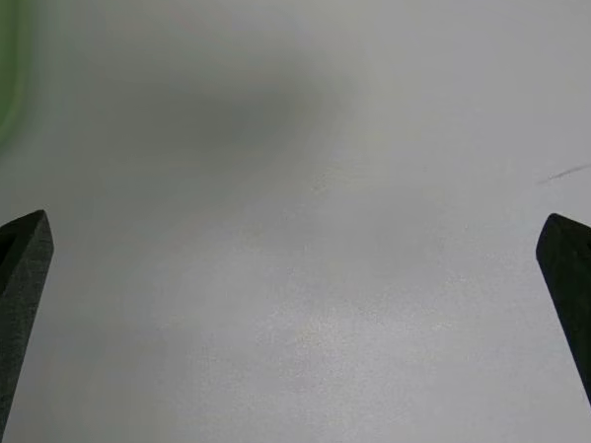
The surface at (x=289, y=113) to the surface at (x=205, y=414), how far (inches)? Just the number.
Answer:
4.7
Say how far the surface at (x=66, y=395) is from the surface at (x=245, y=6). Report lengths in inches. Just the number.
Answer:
6.2
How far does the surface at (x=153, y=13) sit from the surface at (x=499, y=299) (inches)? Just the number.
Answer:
6.6
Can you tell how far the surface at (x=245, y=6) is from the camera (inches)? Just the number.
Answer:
8.9
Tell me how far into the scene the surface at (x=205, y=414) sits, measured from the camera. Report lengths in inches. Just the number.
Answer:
9.6
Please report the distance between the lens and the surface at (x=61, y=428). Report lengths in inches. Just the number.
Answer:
9.3
